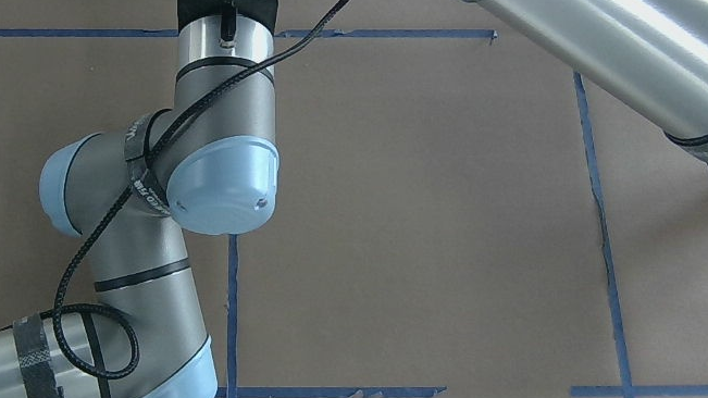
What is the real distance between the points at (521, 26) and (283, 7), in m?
0.523
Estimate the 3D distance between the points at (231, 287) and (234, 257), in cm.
3.2
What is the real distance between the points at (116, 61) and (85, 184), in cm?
33.9
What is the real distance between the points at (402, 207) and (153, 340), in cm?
36.8
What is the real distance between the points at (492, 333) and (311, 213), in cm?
22.1
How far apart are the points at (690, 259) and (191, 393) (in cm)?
57.3
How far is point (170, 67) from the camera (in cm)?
88.1
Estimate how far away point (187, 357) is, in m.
0.559
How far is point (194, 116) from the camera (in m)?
0.530
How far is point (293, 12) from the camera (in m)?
0.906
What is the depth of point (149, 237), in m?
0.565
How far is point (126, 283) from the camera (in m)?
0.559
